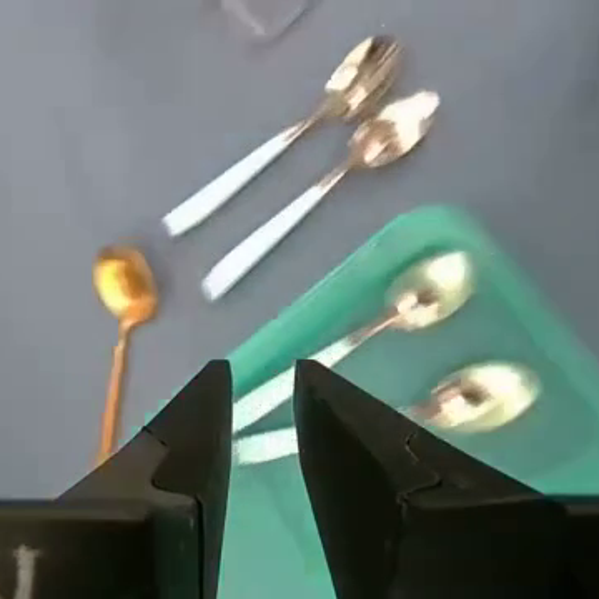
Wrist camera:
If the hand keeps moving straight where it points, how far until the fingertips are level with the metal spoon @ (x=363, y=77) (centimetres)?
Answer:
19.5 centimetres.
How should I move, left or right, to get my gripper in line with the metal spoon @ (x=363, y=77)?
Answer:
Right.
